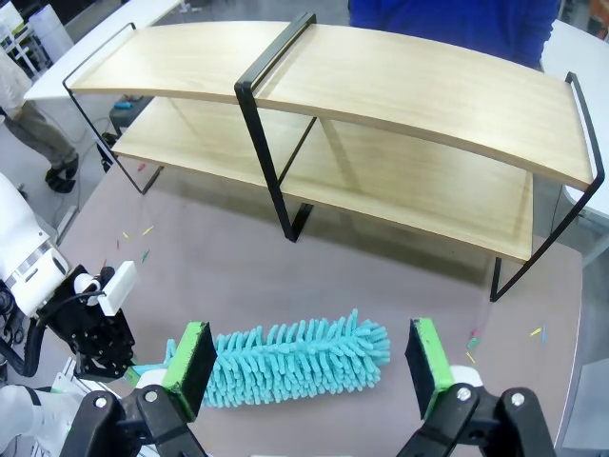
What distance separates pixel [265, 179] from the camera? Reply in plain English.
About 0.501 m.
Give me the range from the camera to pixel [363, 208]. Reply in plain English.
0.490 m, roughly.
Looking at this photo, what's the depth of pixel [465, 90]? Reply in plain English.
0.342 m or so.
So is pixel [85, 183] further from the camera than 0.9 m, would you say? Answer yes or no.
yes
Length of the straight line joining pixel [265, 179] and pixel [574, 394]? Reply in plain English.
About 1.513 m, straight-line.
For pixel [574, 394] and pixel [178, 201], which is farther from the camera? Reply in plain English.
Pixel [574, 394] is further away.
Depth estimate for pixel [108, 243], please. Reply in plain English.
It's roughly 0.725 m from the lens.
